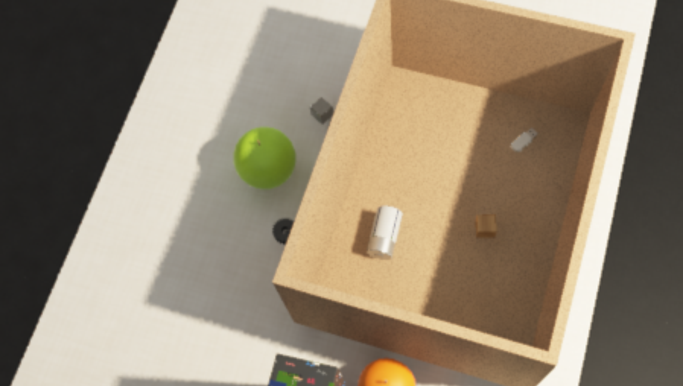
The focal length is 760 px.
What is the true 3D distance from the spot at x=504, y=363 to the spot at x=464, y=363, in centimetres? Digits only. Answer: 6.9
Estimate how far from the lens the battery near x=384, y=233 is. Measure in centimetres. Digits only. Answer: 95.1
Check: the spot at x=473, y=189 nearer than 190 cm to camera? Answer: yes
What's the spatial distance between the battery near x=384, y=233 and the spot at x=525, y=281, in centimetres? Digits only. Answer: 18.7
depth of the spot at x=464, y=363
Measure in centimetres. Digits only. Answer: 85.9
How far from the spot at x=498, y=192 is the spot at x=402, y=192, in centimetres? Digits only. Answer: 12.5
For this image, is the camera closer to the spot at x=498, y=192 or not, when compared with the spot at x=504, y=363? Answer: no
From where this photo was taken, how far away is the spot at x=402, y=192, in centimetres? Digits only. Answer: 100.7
